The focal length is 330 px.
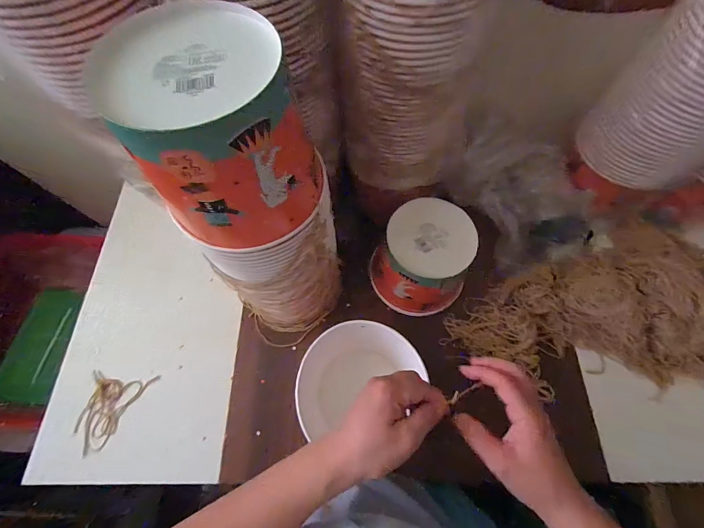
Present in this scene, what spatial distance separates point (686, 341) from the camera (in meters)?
0.502

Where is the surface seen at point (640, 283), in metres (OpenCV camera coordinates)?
(0.456, 0.029, 0.515)

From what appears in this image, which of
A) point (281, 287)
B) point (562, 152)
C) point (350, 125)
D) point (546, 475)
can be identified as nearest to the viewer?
point (546, 475)

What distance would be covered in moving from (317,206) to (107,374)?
1.499ft

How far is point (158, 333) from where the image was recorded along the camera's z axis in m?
0.551

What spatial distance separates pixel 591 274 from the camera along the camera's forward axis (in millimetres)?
551

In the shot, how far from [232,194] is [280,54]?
10.3cm

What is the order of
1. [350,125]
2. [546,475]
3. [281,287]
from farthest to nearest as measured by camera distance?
[350,125] > [281,287] > [546,475]

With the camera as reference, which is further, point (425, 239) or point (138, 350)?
point (138, 350)

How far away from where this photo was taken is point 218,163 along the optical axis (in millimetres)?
224

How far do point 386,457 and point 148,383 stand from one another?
43.3 centimetres

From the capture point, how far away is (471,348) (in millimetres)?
530

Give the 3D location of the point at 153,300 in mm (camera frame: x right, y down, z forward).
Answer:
(-337, 61, 565)

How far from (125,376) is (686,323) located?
0.871 meters

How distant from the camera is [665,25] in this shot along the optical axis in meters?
0.392

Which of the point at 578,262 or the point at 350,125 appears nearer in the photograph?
the point at 350,125

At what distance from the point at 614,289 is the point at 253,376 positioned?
599 mm

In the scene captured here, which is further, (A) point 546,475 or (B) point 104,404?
(B) point 104,404

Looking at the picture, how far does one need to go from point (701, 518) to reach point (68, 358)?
1127mm

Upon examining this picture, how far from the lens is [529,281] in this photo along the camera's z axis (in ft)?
1.843

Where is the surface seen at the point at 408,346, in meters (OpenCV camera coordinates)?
(0.072, 0.104, 0.418)

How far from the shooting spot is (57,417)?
510 millimetres

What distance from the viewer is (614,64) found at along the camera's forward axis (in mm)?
444
